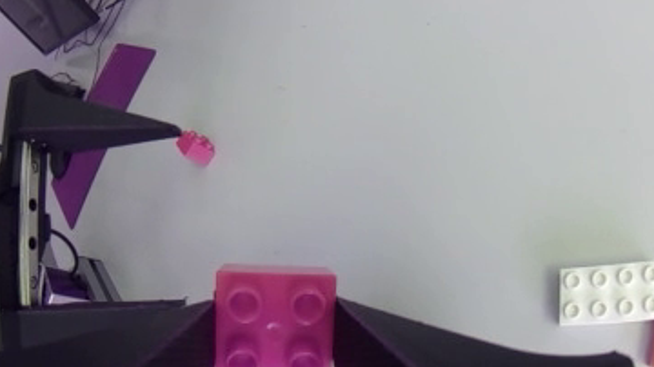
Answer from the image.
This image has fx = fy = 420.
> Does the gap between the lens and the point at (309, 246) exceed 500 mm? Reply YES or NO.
NO
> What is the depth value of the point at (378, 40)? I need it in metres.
The depth is 0.352 m.
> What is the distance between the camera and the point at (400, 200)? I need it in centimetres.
Its depth is about 29.3 cm.
